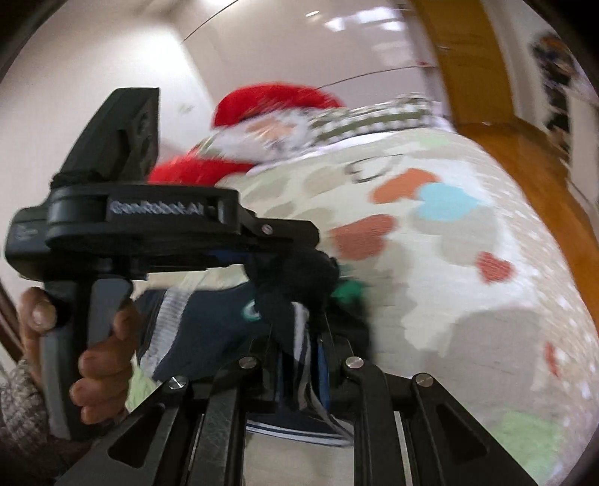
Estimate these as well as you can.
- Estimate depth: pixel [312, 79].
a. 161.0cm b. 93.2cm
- a. 161.0cm
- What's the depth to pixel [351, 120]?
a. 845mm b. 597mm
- b. 597mm
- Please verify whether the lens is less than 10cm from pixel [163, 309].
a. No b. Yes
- a. No
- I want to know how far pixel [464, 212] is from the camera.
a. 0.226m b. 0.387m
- a. 0.226m
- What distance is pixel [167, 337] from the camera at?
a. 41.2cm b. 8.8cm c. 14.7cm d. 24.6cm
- d. 24.6cm
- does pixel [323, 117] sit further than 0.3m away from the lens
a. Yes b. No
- a. Yes
